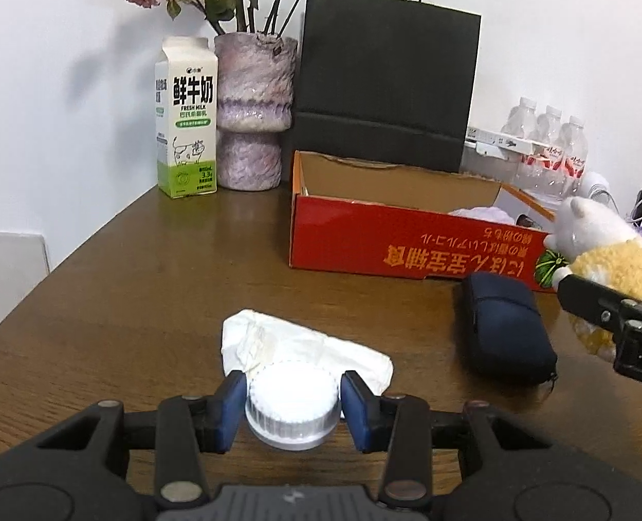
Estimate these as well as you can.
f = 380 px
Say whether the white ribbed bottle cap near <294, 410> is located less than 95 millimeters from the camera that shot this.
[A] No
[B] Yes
A

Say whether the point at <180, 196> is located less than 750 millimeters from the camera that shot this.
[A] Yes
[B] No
A

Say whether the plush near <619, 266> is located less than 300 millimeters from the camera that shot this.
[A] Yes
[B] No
A

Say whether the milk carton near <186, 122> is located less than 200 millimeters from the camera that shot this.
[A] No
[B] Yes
A

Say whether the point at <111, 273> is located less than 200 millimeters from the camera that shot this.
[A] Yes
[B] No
B

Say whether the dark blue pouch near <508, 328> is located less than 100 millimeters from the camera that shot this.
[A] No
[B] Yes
A

